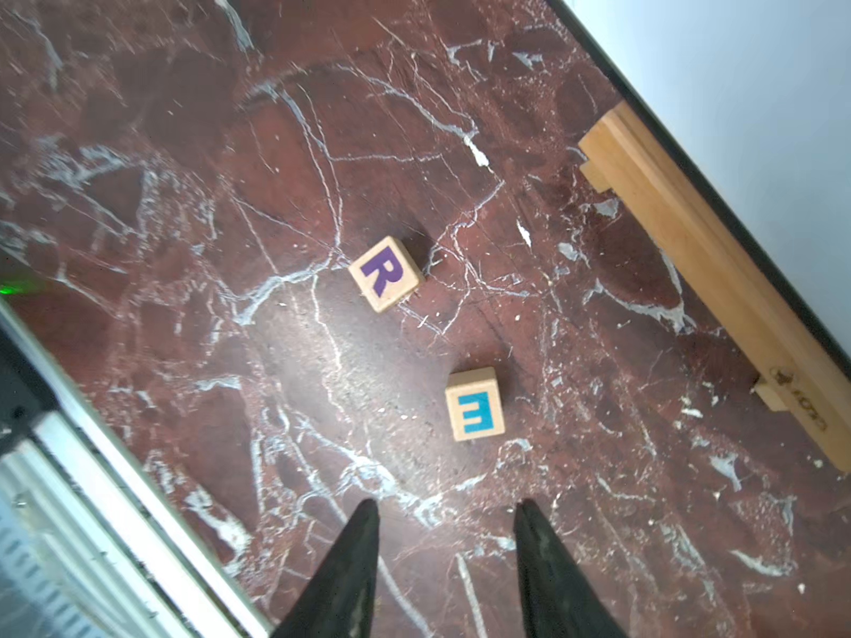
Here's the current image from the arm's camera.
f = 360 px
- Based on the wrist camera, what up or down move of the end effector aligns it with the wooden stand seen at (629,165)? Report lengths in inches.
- 2.8 in up
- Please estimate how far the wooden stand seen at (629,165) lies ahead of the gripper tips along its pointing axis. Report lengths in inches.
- about 4.0 in
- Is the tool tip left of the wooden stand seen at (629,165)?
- yes
